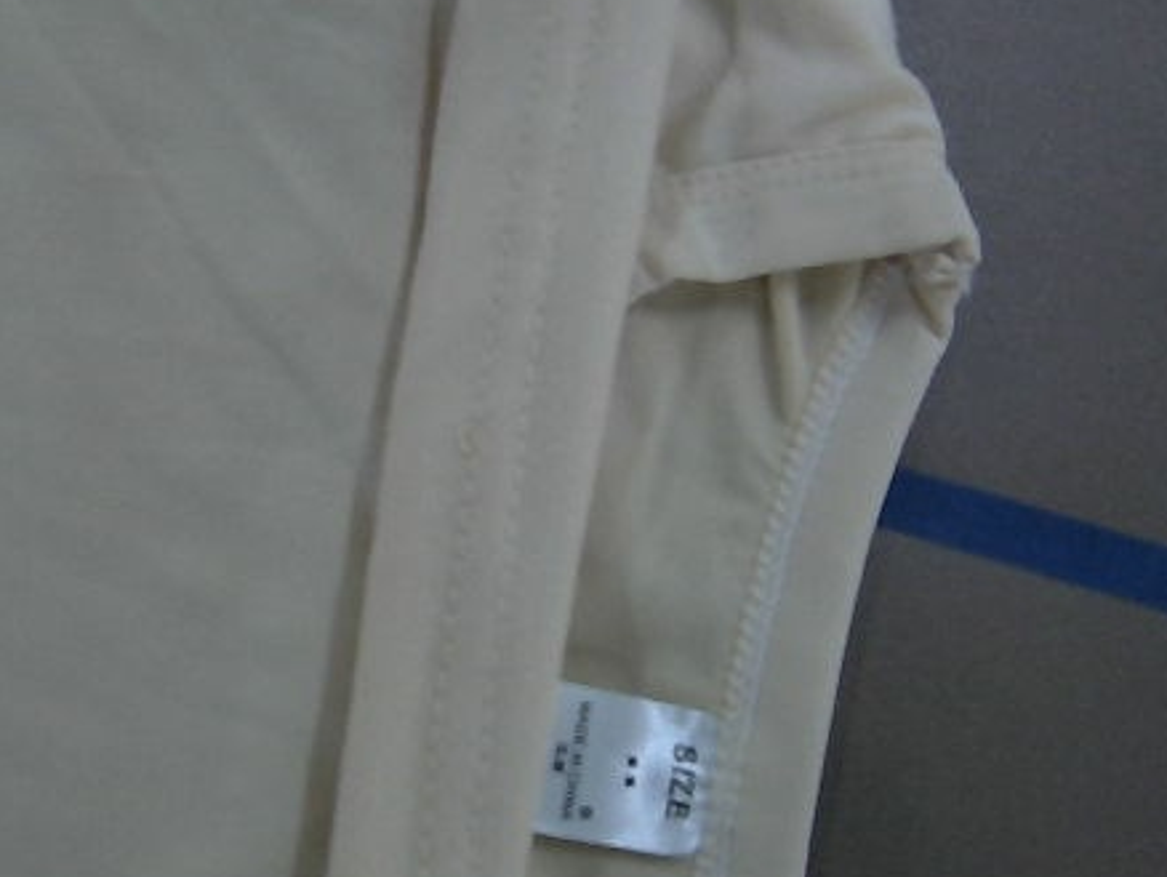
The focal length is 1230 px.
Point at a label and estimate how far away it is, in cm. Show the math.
Position in the image: (630, 758)
Endpoints: (547, 758), (707, 785)
Apparent size = √((707 − 547)² + (785 − 758)²) = 162 px
Real size ≈ 2.3 cm
Distance = focal length × real size / apparent size = 1230 × 2.3 / 162 = 17.5 cm
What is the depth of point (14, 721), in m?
0.160
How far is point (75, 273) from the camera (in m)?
0.170
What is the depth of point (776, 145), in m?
0.189
